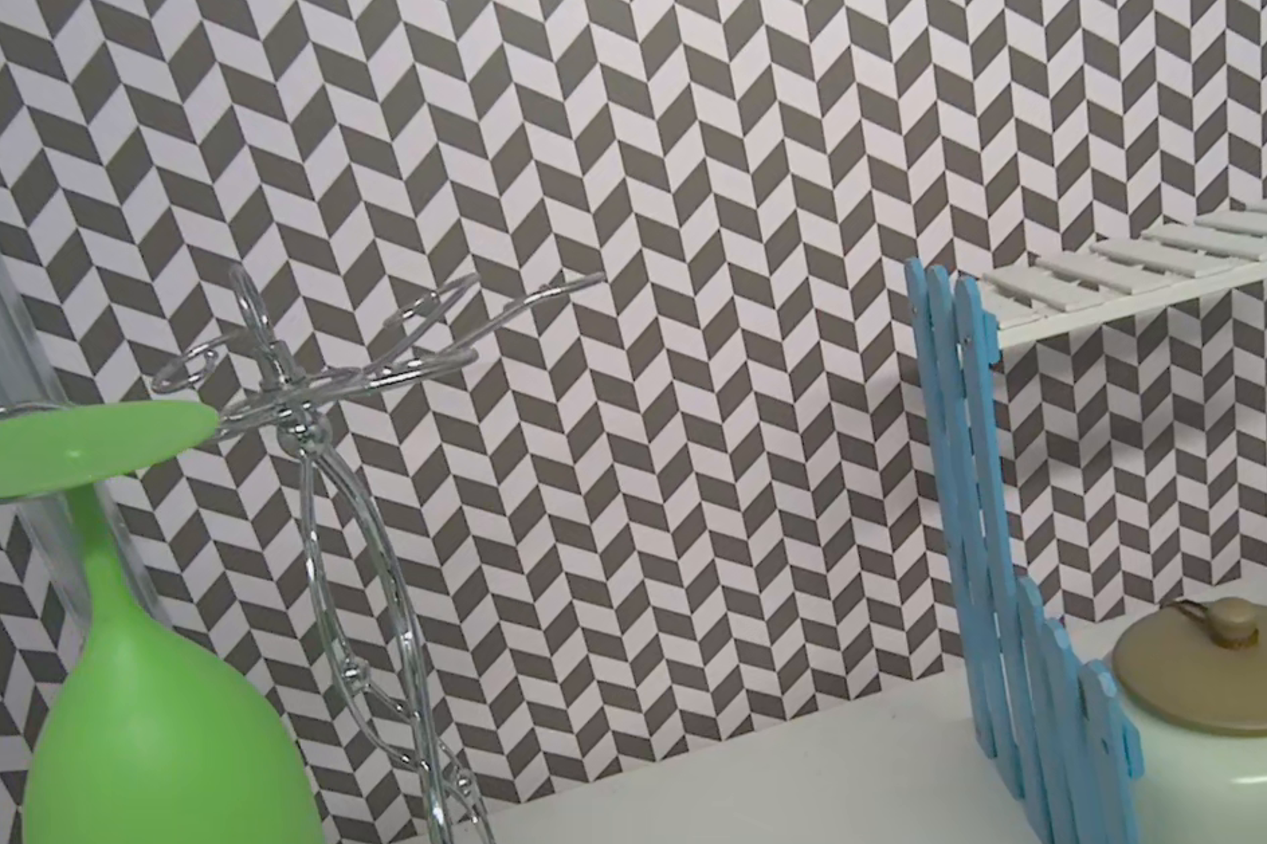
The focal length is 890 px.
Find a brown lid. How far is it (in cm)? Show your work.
Pixel: (1230, 666)
Endpoints: (1221, 733), (1247, 602)
Size in pixels = sqrt((1247 - 1221)**2 + (733 - 602)**2) = 134 px
Real size ~ 5.9 cm
Depth = focal length * real size / size in pixels = 890 * 5.9 / 134 = 39.2 cm
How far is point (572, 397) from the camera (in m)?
0.58
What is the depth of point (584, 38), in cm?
52.2
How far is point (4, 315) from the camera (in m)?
0.51
